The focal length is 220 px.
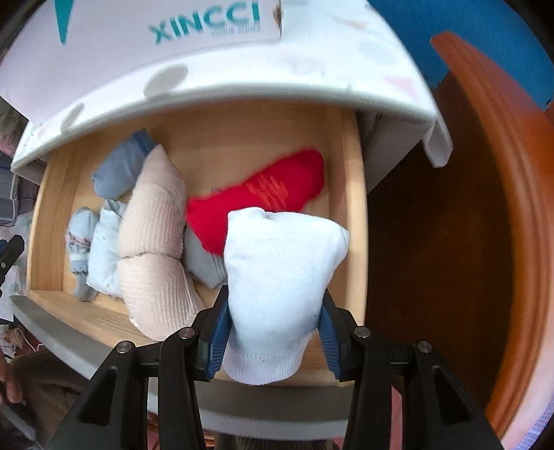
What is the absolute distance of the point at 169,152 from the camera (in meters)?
0.25

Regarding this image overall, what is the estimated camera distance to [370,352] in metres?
0.06

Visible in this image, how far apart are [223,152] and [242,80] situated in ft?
0.49

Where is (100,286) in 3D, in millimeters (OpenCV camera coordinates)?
(-214, 72, 192)

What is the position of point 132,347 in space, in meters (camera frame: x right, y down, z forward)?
(-0.057, 0.048, 0.061)

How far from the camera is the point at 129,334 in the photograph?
0.17 m

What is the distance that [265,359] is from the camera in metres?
0.10

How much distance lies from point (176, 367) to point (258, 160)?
22.9 centimetres

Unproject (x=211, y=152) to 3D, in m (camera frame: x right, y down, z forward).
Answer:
(-0.081, -0.090, 0.252)

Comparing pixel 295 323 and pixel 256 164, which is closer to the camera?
pixel 295 323

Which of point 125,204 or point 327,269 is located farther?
point 125,204

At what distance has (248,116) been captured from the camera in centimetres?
26.2

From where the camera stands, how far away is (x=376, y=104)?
0.11 meters

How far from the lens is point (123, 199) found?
0.785 ft

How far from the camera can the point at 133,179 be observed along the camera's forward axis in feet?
0.76

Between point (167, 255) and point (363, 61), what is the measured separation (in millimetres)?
223

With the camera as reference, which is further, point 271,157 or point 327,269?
point 271,157

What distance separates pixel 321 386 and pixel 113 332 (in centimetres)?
21.6

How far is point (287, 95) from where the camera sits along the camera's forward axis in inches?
4.33

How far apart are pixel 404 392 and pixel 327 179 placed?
0.22 m

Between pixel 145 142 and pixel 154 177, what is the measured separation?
0.331ft
